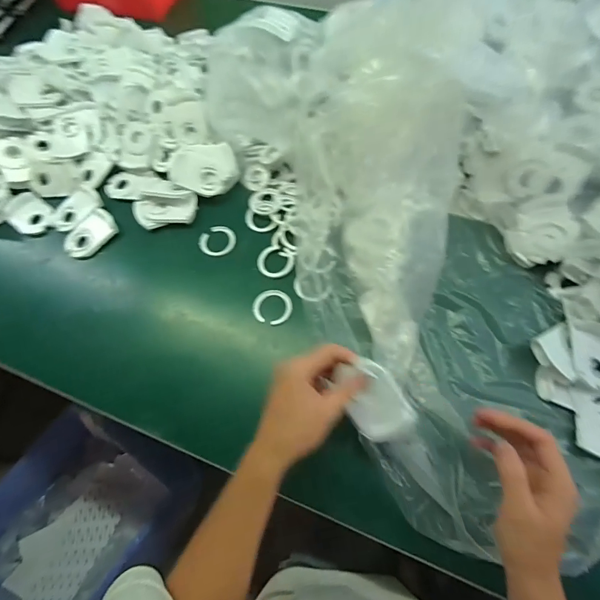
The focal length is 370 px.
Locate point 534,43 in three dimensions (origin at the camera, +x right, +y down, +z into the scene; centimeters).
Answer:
(31.9, -34.9, 51.0)

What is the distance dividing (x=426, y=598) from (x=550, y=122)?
25.91 inches

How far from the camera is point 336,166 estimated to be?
20.20 inches

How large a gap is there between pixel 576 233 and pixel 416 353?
26.3cm

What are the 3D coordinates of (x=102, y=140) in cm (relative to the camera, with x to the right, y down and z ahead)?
(-34.6, -27.9, 65.6)

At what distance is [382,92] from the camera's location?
466 mm

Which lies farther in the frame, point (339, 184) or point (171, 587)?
point (339, 184)

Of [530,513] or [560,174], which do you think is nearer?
[530,513]

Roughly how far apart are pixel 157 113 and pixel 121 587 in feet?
2.225

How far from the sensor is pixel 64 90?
666 mm

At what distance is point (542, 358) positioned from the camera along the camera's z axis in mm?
438

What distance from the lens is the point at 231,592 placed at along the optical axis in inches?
12.96

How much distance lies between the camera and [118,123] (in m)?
0.670

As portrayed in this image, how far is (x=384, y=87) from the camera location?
0.464m

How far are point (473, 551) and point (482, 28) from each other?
640mm

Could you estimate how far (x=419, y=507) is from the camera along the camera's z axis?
15.91 inches

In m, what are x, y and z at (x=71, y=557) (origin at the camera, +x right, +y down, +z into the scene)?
(-0.651, 0.736, 1.070)

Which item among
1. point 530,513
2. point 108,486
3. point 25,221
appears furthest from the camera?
point 108,486

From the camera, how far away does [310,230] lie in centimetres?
55.3

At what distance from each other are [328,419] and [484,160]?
444mm

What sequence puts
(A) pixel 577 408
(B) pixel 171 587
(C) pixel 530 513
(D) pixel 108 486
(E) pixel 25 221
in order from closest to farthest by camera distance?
(C) pixel 530 513
(B) pixel 171 587
(A) pixel 577 408
(E) pixel 25 221
(D) pixel 108 486

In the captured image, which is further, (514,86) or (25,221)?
(25,221)

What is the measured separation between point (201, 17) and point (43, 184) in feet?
1.947
